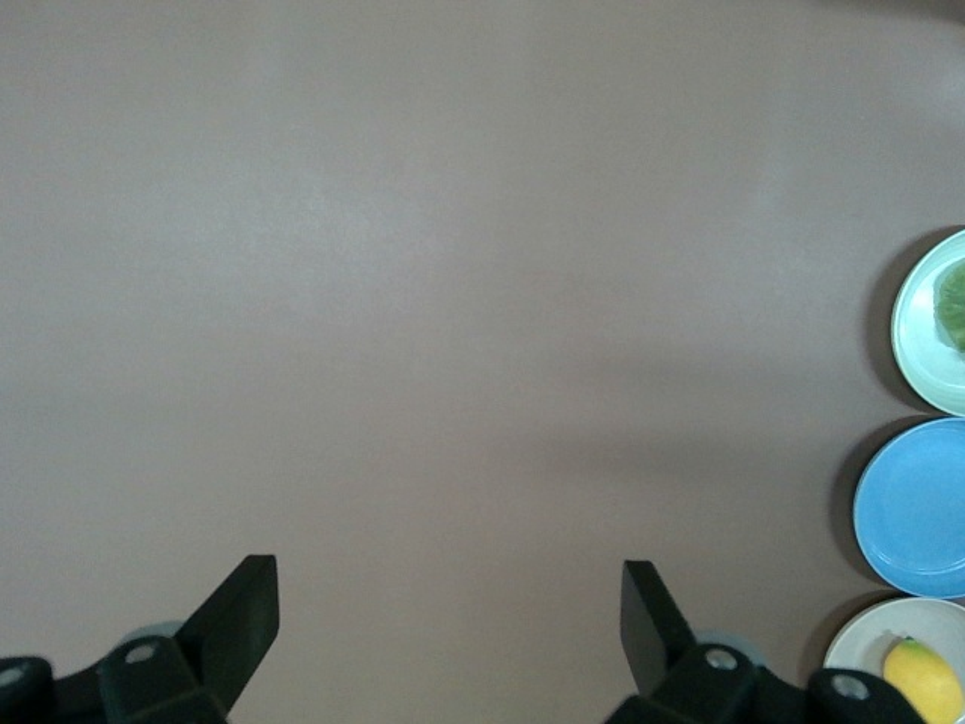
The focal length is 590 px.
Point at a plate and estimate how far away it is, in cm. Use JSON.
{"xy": [909, 498], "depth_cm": 62.8}
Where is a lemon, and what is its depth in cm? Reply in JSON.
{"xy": [915, 670], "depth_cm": 61.6}
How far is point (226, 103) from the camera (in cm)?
58.4
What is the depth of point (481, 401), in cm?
62.3
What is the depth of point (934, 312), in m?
0.600
